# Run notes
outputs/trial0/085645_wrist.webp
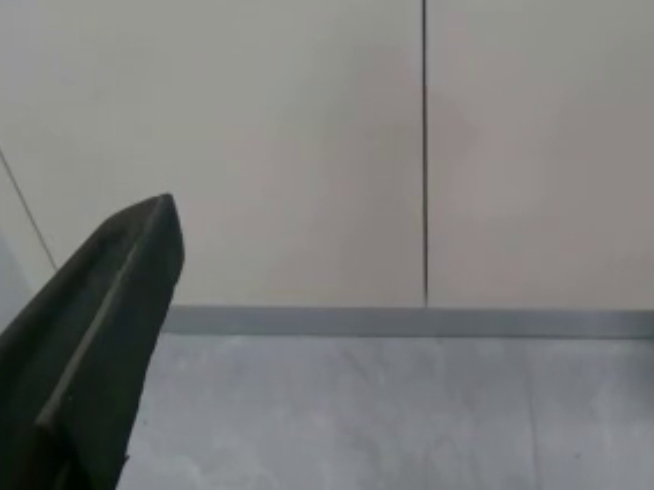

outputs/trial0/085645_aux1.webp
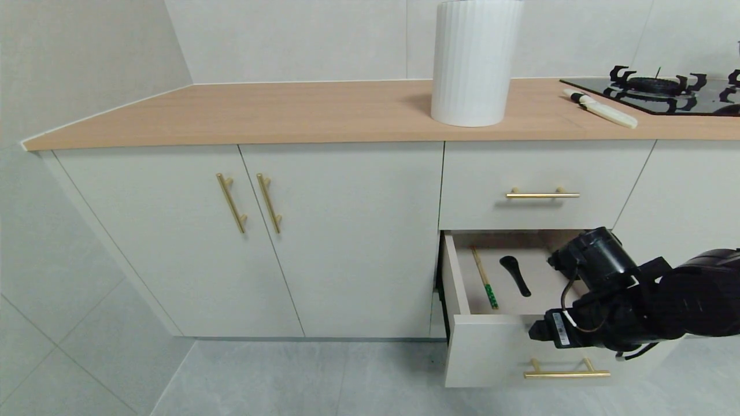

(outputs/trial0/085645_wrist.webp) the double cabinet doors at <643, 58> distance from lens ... 63.7 cm
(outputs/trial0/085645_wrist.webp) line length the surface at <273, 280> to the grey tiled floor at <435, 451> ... 27.9 cm
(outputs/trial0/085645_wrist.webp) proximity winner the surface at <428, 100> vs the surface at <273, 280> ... the surface at <428, 100>
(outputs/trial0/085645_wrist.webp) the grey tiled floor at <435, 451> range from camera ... 88.6 cm
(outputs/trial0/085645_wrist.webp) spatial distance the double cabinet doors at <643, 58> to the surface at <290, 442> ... 58.8 cm
